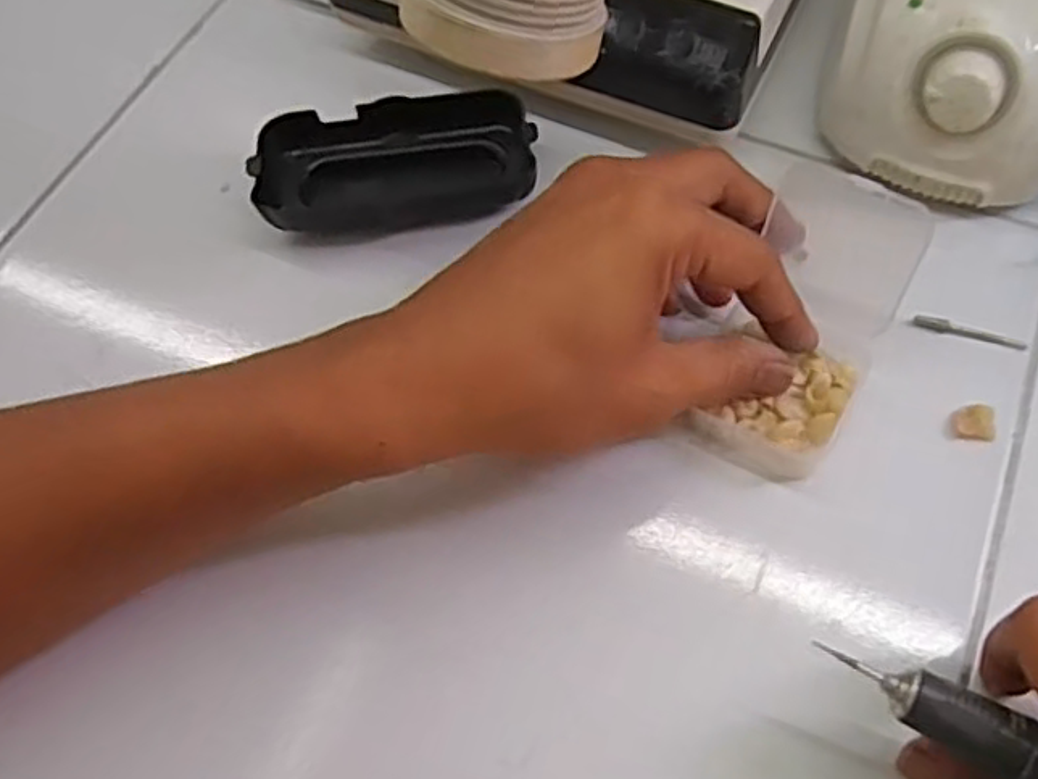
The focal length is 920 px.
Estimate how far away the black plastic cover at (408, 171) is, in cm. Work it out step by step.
Endpoints: (253, 186), (535, 142)
True size ≈ 11.9 cm
Apparent size = sqrt((535 - 253)^2 + (186 - 142)^2) = 285 px
Depth = focal length * true size / apparent size = 920 * 11.9 / 285 = 38.4 cm
